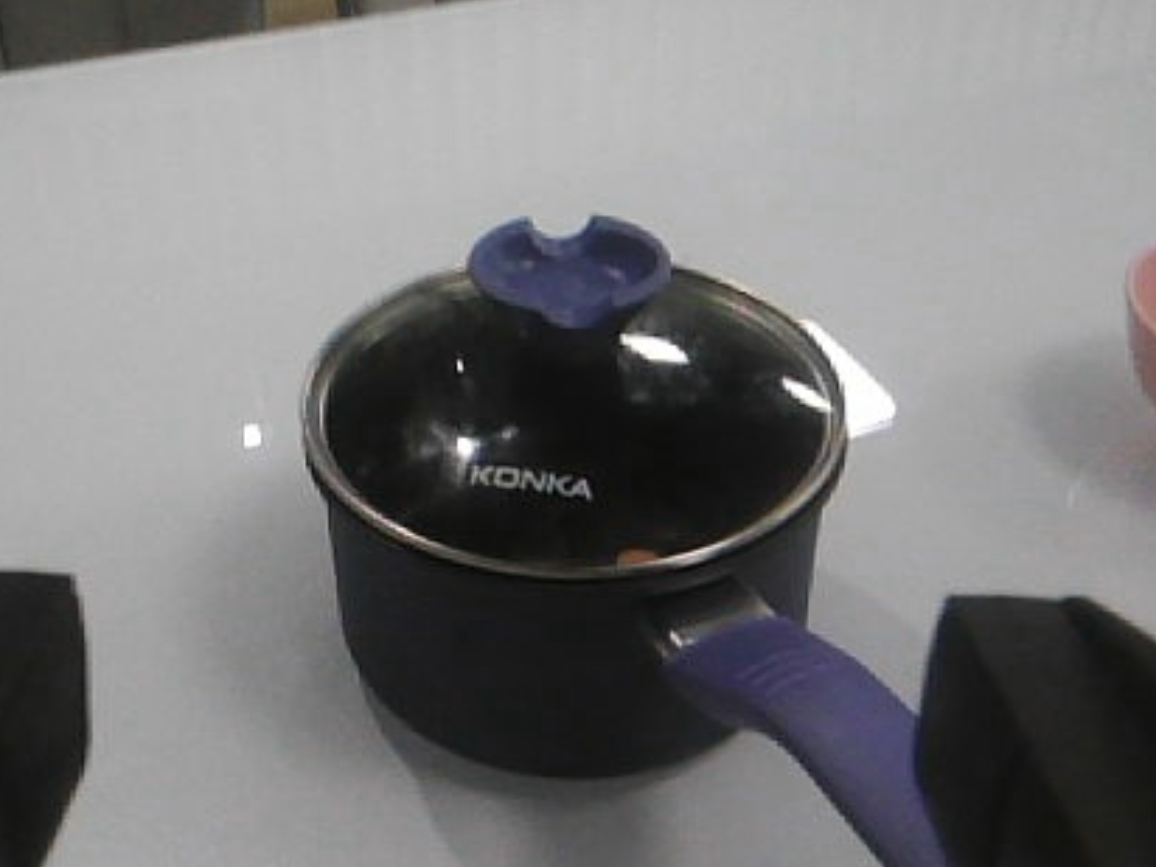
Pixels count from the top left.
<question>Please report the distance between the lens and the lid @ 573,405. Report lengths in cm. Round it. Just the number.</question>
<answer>40</answer>
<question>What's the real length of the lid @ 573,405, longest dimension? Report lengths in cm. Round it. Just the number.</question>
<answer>17</answer>
